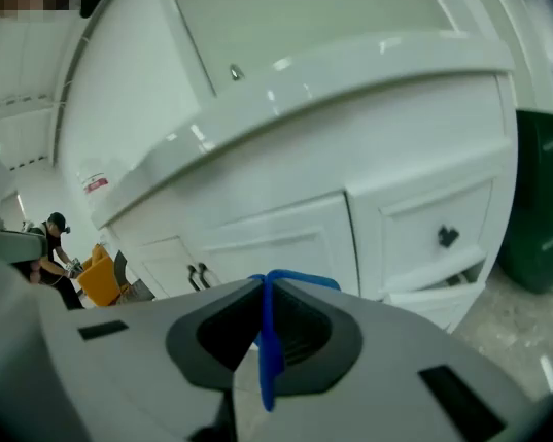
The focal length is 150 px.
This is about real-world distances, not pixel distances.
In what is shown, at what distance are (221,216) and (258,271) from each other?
0.12 meters

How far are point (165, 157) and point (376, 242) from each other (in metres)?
0.32

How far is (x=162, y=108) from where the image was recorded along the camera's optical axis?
592mm

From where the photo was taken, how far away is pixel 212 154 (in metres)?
0.18

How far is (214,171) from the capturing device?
0.20 meters

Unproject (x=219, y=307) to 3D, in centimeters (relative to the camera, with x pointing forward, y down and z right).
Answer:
(7.0, 4.3, -2.7)

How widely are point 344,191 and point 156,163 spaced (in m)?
0.26

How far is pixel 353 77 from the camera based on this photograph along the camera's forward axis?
0.11 m

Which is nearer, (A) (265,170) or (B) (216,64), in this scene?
(A) (265,170)

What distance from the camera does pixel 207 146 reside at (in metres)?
0.16

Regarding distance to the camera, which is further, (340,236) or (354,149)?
(340,236)

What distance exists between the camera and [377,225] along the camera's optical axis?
18.5 centimetres

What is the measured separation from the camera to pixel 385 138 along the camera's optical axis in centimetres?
14.0

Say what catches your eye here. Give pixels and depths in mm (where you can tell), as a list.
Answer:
- slightly open drawer (434, 252)
- cloth (268, 339): 104 mm

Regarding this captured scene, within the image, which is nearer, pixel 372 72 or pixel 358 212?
pixel 372 72

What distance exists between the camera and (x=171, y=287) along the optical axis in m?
0.38

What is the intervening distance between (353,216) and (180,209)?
0.880 feet

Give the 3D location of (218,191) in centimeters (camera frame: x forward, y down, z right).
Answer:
(20.9, -4.2, -8.2)
